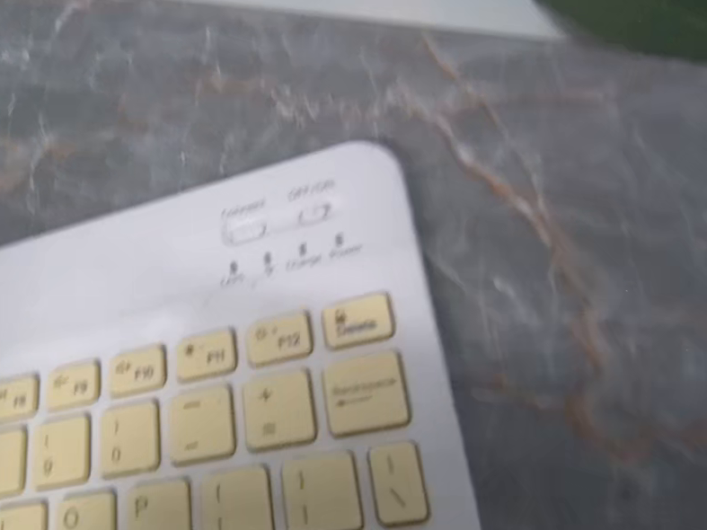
Depth estimate for the point at column 359, row 323, please. [cm]

13.0 cm.

Give me the range from the camera to the point at column 30, row 109. [cm]

18.2 cm.

Can you tell how far the point at column 463, row 121 is from the camera (cm)?

15.3 cm.

The point at column 301, row 153 is how far from the point at column 264, row 493 (cm)?

7.9 cm.

What distance is the point at column 469, row 8 from the camera at (cm)?

19.2 cm.

